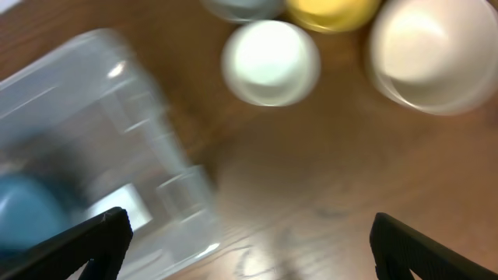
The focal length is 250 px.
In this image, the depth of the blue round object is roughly 0.35 metres.
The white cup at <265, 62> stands 0.03 metres high.
